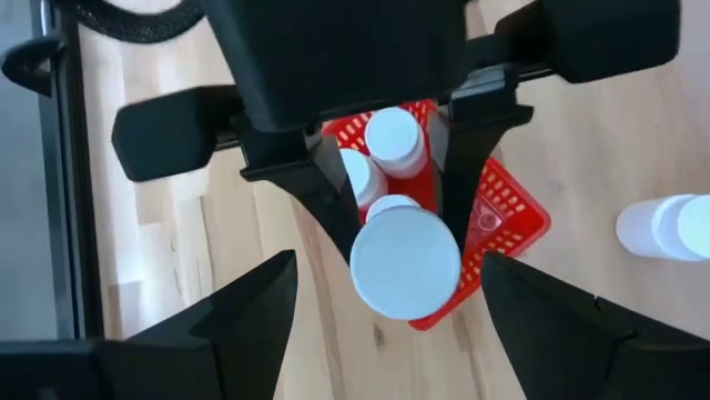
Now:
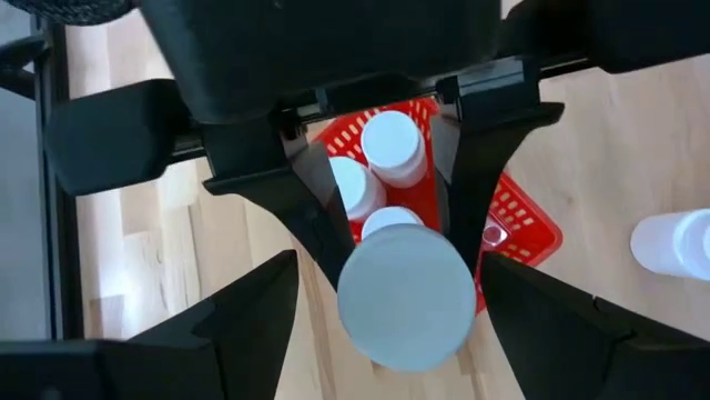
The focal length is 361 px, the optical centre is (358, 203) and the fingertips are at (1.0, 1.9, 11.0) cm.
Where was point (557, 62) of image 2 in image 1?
[530, 71]
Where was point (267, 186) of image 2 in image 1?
[291, 174]
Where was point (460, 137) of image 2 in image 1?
[450, 135]
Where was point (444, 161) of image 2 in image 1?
[439, 153]
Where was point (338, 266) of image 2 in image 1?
[349, 240]
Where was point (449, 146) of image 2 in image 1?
[445, 139]
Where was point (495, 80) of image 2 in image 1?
[480, 86]
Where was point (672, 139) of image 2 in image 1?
[655, 132]
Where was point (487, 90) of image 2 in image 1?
[474, 94]
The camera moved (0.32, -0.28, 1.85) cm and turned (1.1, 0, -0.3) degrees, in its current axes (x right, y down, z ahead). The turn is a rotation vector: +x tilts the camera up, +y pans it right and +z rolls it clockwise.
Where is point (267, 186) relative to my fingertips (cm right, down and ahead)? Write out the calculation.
Same point in image 1: (291, 174)
Lens distortion: small
Corrected for the turn = (291, 174) rotated by (-1.1, 0, 0.3) degrees = (291, 181)
Parallax in x = 291 - 267 = 24 px
Pixels from centre = 291 - 358 = -67 px
Depth = (focal length × move right - pixels from centre × move ahead) / parallax = (361 × 0.32 - (-67) × 1.85) / 24 = (115.52 - (-123.95)) / 24 = 239.47 / 24 = 10.0 cm
Right of the camera = (x - centre x) × depth / focal length = (267 - 358) × 10.0 / 361 = -2.5 cm
Down from the camera = (y - centre y) × depth / focal length = (186 - 203) × 10.0 / 361 = -0.5 cm
Offset = (right, down, depth) - fingertips = (-2.5, -0.5, 10.0) - (1.0, 1.9, 11.0) = (-3.5, -2.4, -1.0) cm
Would the fingertips close on that exact spot? no
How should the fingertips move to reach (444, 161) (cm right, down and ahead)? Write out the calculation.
Same point in image 1: (439, 153)
Lens distortion: small
Corrected for the turn = (439, 153) rotated by (-1.1, 0, 0.3) degrees = (439, 160)
Parallax in x = 439 - 444 = -5 px, too small to triangulate
Depth by eye ≈ 11.9 cm
Right of the camera = (x - centre x) × depth / focal length = (444 - 358) × 11.9 / 361 = 2.8 cm
Down from the camera = (y - centre y) × depth / focal length = (161 - 203) × 11.9 / 361 = -1.4 cm
Offset = (right, down, depth) - fingertips = (2.8, -1.4, 11.9) - (1.0, 1.9, 11.0) = (1.8, -3.3, 0.9) cm
Would the fingertips close on that exact spot? no
